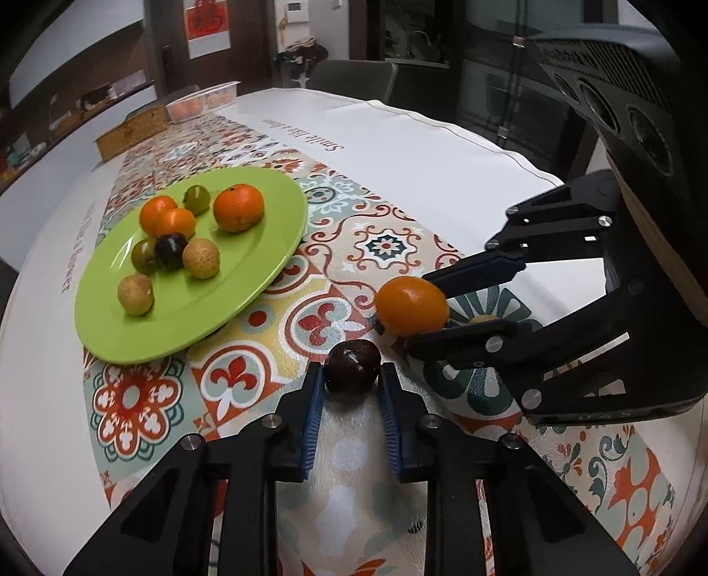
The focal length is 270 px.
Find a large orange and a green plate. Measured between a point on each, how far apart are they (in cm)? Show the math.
Large orange: pixel (411, 306), depth ≈ 12.2 cm
Green plate: pixel (190, 309), depth ≈ 14.3 cm
Gap across the image ≈ 12.4 cm
Depth gap = 14.3 − 12.2 = 2.1 cm
Straight-line distance = √(gap across the image² + depth gap²) = √(12.4² + 2.1²) = 12.6 cm
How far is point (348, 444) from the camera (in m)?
0.112
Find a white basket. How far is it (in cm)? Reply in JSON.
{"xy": [190, 107], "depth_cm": 57.6}
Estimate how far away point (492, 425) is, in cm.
11.2
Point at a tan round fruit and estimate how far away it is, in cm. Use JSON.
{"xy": [200, 257], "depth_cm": 15.3}
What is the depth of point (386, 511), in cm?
9.1
